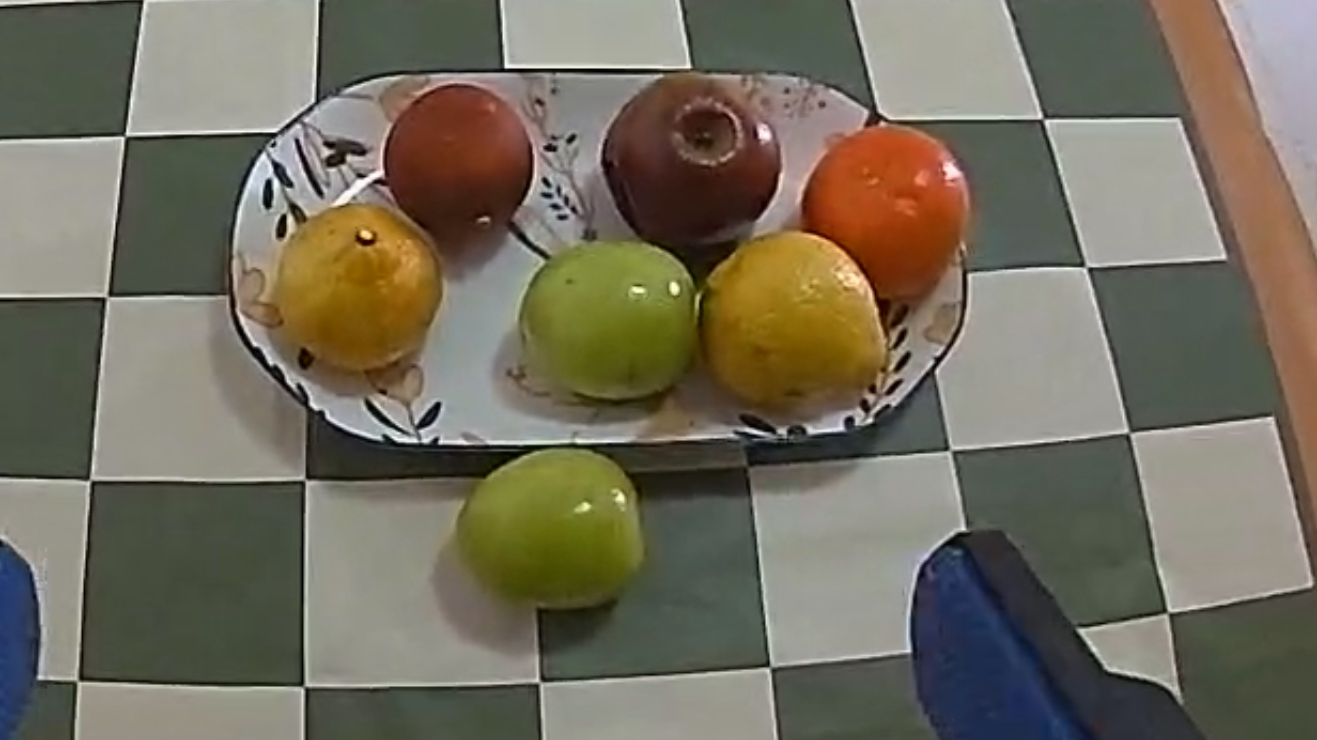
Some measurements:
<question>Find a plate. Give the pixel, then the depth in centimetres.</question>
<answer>(479, 353), 47.5 centimetres</answer>
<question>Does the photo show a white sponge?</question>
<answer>no</answer>
